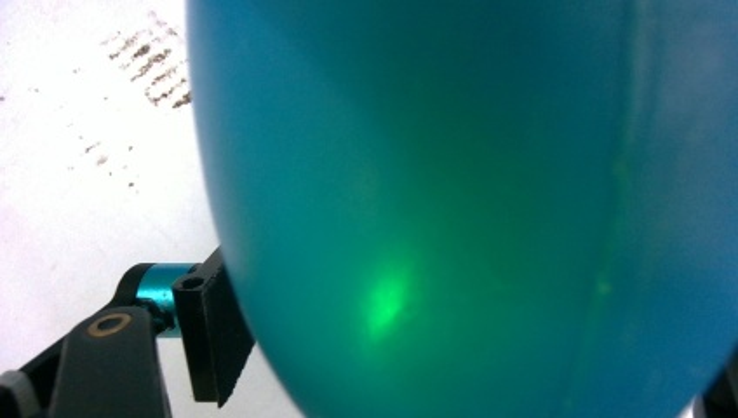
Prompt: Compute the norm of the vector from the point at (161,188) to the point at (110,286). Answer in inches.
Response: 2 in

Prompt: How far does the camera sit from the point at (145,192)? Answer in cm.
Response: 19 cm

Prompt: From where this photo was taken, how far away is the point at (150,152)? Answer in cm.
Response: 20 cm

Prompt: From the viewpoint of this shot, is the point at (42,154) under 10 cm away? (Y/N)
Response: N

